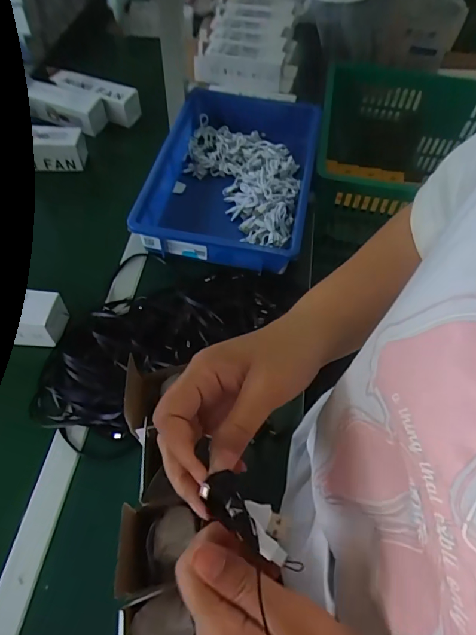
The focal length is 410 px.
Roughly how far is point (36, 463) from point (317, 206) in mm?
709

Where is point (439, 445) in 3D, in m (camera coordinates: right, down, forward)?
(0.082, 0.052, 0.166)

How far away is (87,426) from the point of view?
568 millimetres

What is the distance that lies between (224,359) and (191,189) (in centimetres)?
65.1

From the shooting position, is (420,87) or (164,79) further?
(420,87)

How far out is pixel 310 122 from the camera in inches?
34.43

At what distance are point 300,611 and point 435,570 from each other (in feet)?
0.265

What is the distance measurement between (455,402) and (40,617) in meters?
0.516

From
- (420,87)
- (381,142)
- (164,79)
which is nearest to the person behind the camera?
(164,79)

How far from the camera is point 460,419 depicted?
163mm

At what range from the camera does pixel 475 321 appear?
0.171 meters

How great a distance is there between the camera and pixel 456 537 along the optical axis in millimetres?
153

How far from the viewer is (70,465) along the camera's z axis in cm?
54.0

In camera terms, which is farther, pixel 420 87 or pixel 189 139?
pixel 420 87

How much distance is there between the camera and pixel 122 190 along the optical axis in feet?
3.904

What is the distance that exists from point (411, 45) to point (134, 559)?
2678 mm

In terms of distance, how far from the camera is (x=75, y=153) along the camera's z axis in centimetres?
82.6

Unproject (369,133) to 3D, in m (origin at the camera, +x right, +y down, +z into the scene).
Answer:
(0.378, -0.527, 1.176)

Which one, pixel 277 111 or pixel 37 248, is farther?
pixel 37 248

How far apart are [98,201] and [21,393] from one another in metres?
0.706

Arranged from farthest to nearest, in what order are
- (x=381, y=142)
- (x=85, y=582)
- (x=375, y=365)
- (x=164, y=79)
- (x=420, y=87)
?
(x=381, y=142) > (x=420, y=87) > (x=164, y=79) > (x=85, y=582) > (x=375, y=365)

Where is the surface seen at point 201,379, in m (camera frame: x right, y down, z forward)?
(-0.022, 0.037, 0.243)

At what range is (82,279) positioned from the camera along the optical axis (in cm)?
116.4
